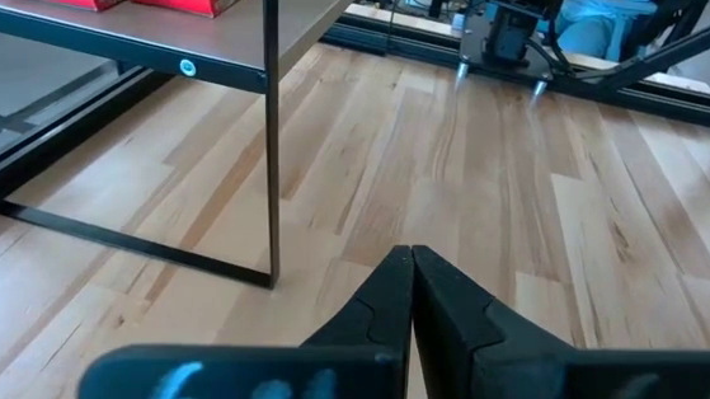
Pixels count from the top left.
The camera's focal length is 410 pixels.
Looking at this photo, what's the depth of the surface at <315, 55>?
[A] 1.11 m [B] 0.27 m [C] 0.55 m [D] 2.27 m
[C]
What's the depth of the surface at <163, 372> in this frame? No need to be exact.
0.04 m
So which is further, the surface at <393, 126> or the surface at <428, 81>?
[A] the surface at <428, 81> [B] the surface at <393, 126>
[A]
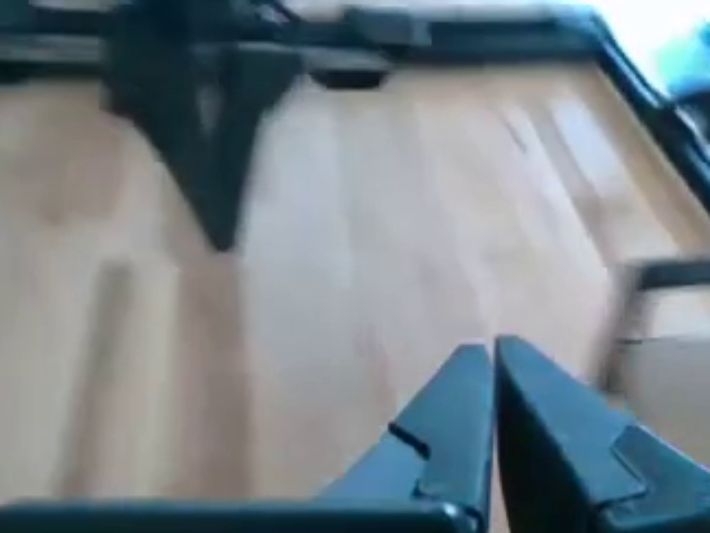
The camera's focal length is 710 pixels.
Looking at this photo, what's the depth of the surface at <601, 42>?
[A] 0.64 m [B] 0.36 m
[A]
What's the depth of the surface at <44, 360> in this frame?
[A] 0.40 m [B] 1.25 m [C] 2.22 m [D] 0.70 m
[A]
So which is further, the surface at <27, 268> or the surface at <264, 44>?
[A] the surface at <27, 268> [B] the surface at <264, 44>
[A]
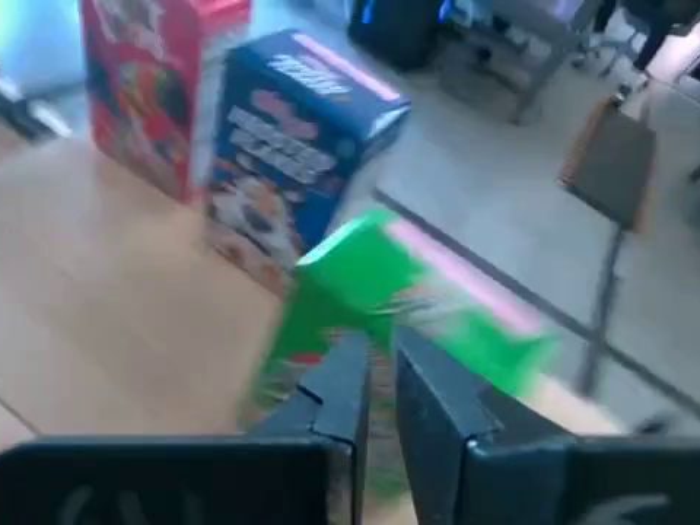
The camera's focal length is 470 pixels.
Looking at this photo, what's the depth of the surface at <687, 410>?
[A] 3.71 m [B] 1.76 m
[B]
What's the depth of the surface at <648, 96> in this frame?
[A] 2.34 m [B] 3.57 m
[B]
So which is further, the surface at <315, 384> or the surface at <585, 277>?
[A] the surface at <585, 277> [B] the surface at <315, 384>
[A]
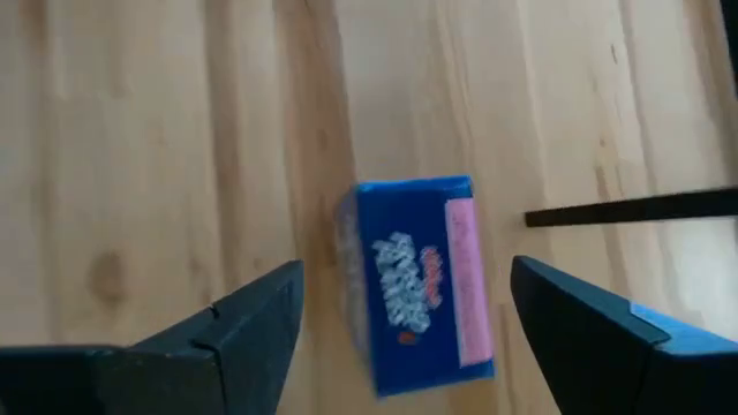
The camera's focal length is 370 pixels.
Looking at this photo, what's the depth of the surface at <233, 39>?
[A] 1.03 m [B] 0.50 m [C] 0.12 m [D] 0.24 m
[D]
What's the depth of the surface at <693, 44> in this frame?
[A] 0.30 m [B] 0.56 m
[A]
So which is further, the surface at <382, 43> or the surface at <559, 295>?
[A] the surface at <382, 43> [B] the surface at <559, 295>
[A]
